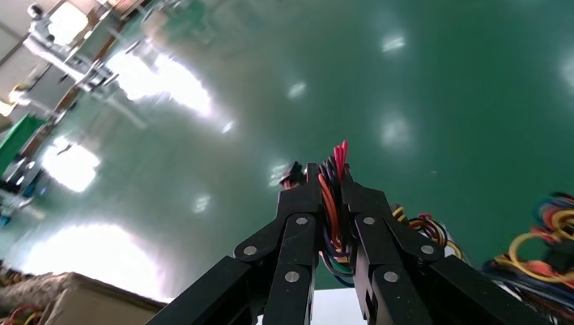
the surface at (72, 291) vs the surface at (543, 217) farther = the surface at (72, 291)
farther item, the surface at (571, 273) vs the surface at (20, 304) = the surface at (20, 304)
measured distance the surface at (571, 273) to the surface at (72, 291) = 385 millimeters
measured distance the surface at (543, 217) to the surface at (20, 304) = 538 millimeters
